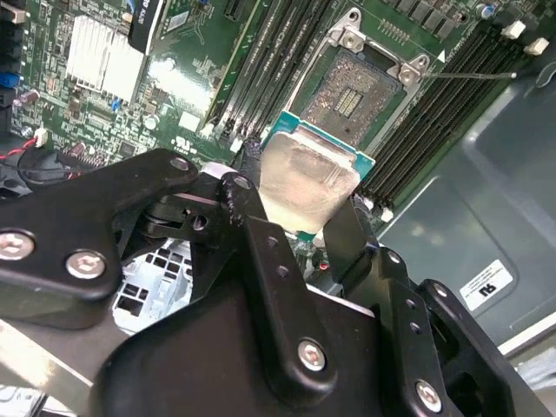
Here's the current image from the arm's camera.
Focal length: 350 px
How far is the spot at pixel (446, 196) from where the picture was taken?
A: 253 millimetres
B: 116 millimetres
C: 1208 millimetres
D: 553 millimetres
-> A
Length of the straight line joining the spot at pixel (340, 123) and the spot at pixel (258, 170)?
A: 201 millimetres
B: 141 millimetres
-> B
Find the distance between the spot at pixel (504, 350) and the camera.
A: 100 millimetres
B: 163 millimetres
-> B
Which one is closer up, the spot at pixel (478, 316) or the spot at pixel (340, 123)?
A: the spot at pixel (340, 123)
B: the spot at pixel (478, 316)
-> B
